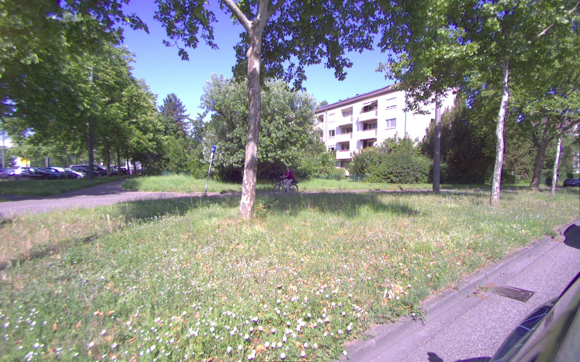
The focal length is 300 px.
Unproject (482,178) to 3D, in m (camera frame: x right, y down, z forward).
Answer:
(25.47, 0.09, 38.84)

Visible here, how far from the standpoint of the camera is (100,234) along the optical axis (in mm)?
6039

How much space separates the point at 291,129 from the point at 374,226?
1668 cm

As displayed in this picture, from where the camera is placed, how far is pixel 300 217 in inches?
339

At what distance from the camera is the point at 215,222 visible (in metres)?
7.08

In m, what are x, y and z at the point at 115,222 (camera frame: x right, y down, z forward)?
(-4.36, 1.11, 7.69)

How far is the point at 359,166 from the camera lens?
2963 cm

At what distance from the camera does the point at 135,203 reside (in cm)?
1039

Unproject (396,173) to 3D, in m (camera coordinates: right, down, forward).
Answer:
(11.30, -0.43, 30.83)

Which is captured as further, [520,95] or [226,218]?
[520,95]

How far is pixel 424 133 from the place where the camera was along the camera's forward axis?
40642 mm

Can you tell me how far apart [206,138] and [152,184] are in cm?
672

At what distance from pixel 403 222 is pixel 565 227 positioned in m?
4.90

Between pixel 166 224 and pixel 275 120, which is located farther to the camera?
pixel 275 120

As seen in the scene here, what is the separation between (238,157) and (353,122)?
31002 millimetres

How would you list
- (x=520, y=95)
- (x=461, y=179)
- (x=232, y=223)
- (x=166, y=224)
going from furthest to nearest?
(x=461, y=179) → (x=520, y=95) → (x=232, y=223) → (x=166, y=224)

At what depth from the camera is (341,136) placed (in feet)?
165

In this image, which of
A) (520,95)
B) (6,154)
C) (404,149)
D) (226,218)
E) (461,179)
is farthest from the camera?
(6,154)

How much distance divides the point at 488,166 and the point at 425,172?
9960mm

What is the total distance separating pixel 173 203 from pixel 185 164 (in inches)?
945

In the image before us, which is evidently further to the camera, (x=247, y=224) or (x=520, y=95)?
(x=520, y=95)

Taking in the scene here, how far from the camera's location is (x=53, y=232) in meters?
6.45

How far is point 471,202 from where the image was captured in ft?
44.1
